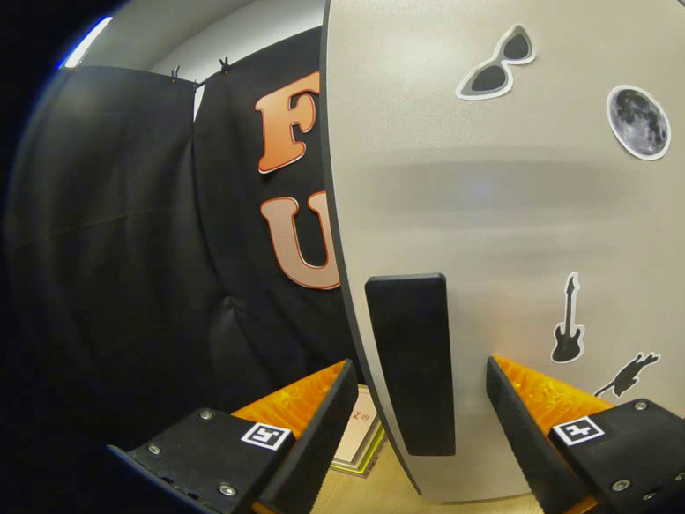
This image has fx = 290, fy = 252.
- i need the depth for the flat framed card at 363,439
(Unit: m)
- 0.447 m
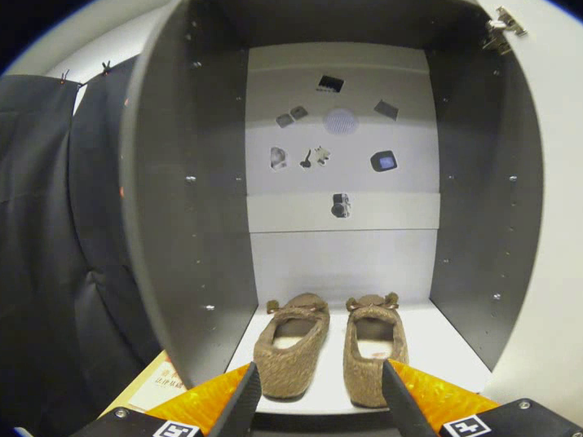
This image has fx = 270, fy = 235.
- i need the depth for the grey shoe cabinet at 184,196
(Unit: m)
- 0.257 m
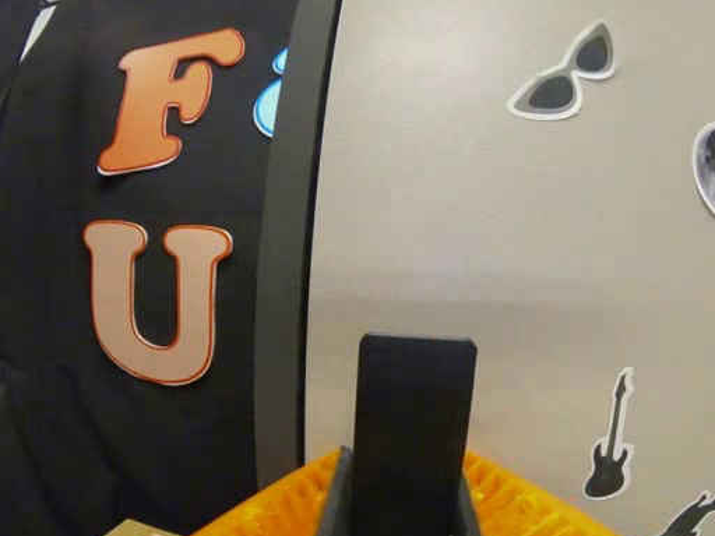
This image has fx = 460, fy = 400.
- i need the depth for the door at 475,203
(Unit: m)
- 0.136 m
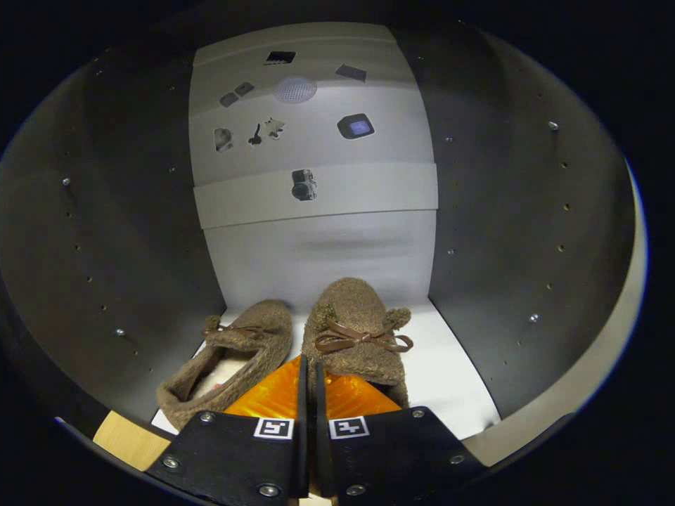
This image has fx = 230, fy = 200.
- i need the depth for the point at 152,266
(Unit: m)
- 0.185 m
